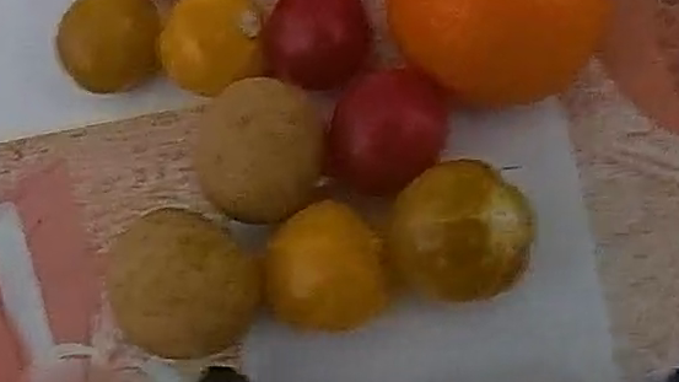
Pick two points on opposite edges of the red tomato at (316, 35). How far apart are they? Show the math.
Actual span ≈ 2.0 cm
Edge pixels: (262, 35), (370, 35)
Span in the image = 370 − 262 = 108 px
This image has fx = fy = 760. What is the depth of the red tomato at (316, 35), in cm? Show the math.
Depth = focal length × actual span ÷ span in the image = 760 × 2.0 ÷ 108 = 14.1 cm
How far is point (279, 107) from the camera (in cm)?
12.0
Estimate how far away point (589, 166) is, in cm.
13.7
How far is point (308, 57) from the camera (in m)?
0.130
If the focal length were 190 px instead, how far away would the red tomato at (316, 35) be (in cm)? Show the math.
Depth = focal length × actual span ÷ span in the image = 190 × 2.0 ÷ 108 = 3.5 cm
